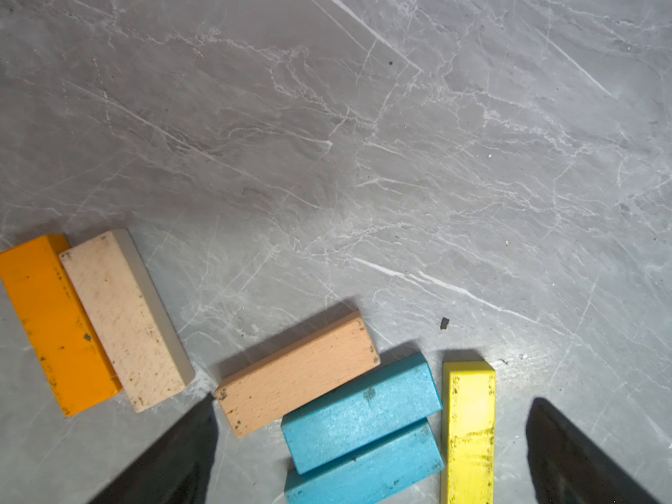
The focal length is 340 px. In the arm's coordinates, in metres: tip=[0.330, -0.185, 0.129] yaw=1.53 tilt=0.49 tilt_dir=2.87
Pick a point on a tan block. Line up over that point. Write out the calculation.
Tan block: pixel (298, 372)
Spot straight below the gripper: (354, 321)
Gap right in the picture ~ -0.032 m
Gap up in the picture ~ -0.026 m
Picture right, in the arm's axes = (cos(yaw), sin(yaw)) = (cos(1.53), sin(1.53)) = (0.041, 0.999)
Picture up, in the arm's axes = (-sin(yaw), cos(yaw)) = (-0.999, 0.041)
Move = gap right * picture right + gap up * picture up = -0.032 * (0.041, 0.999) + (-0.026) * (-0.999, 0.041) = (0.025, -0.033) m
Goal = tip + move = (0.330, -0.185) + (0.025, -0.033) = (0.355, -0.218) m
Length of the move = sqrt(0.025**2 + (-0.033)**2) = 0.041 m
Already lined up (within 0.02 m)? 0.041 >= 0.02, so no
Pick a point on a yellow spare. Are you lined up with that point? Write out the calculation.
Yellow spare: pixel (470, 445)
Spot straight below the gripper: (354, 321)
Gap right in the picture ~ 0.069 m
Gap up in the picture ~ -0.072 m
Picture right, in the arm's axes = (cos(yaw), sin(yaw)) = (cos(1.53), sin(1.53)) = (0.041, 0.999)
Picture up, in the arm's axes = (-sin(yaw), cos(yaw)) = (-0.999, 0.041)
Move = gap right * picture right + gap up * picture up = 0.069 * (0.041, 0.999) + (-0.072) * (-0.999, 0.041) = (0.075, 0.066) m
Goal = tip + move = (0.330, -0.185) + (0.075, 0.066) = (0.405, -0.119) m
Length of the move = sqrt(0.075**2 + 0.066**2) = 0.100 m
Lined up (within 0.02 m)? 0.100 >= 0.02, so no
